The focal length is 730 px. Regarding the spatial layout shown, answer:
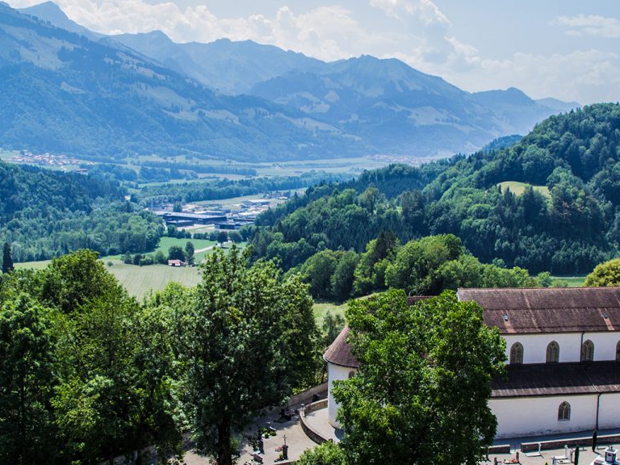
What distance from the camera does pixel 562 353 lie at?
158 ft

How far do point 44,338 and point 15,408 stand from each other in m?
3.57

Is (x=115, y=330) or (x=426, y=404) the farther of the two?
(x=115, y=330)

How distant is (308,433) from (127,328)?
1836 centimetres

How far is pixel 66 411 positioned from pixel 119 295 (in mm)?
12665

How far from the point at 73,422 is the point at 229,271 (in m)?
11.9

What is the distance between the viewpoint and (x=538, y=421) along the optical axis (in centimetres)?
4633

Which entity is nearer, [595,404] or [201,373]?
[201,373]

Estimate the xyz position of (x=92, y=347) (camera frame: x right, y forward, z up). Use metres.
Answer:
(-10.89, 37.26, -5.80)

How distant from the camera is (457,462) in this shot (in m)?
28.0

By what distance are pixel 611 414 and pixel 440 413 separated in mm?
24811

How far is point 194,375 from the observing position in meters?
29.0

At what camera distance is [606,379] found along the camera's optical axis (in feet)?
155

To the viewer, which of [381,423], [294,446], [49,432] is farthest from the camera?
[294,446]

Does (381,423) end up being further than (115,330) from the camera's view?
No

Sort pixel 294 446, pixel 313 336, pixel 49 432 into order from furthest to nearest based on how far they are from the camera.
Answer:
1. pixel 313 336
2. pixel 294 446
3. pixel 49 432

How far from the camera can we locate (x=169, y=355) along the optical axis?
31.6 meters

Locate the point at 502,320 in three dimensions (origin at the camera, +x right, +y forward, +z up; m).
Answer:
(12.91, 47.91, -5.88)

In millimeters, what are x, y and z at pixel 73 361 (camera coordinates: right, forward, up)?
(-12672, 39987, -6955)

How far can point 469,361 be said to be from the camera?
2846 centimetres

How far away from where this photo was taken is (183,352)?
29.7 metres

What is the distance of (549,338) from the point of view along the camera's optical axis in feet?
157

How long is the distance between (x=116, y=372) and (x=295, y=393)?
25.1 meters
